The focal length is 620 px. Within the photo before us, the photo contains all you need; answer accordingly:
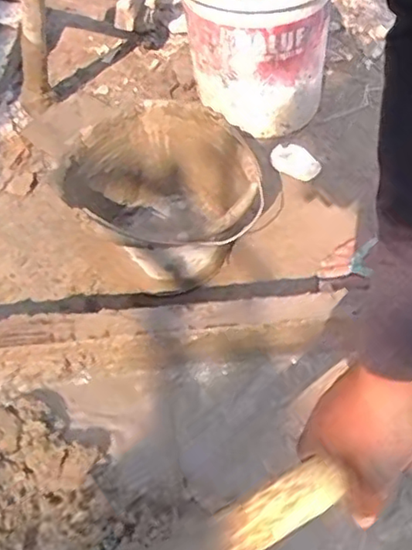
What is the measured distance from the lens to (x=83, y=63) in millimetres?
1425

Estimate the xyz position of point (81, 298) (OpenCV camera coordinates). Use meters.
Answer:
(-0.203, 0.034, 1.061)

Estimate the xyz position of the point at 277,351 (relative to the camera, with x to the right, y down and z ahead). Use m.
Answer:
(0.100, 0.101, 0.875)

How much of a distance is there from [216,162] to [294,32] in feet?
0.935

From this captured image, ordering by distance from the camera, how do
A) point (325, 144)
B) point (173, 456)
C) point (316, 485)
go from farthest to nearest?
point (325, 144) → point (173, 456) → point (316, 485)

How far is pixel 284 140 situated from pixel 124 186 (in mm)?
362

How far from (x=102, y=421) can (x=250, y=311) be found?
236 millimetres

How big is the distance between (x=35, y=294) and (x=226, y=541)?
0.658 meters

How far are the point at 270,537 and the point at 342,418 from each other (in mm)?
115

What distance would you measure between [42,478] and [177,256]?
13.09 inches

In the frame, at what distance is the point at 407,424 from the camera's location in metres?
0.432

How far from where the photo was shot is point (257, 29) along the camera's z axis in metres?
1.027

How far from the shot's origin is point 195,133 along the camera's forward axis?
1042 mm

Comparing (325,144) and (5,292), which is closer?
(5,292)

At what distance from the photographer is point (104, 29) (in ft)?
5.021

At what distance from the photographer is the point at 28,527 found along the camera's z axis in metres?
0.787

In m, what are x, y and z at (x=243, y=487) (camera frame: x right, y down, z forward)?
(0.046, 0.242, 0.778)

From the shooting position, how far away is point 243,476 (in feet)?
2.554

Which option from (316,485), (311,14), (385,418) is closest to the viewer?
(385,418)

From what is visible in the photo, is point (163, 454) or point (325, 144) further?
point (325, 144)

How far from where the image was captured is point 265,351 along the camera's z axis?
0.879 meters

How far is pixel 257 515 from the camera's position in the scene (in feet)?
1.625
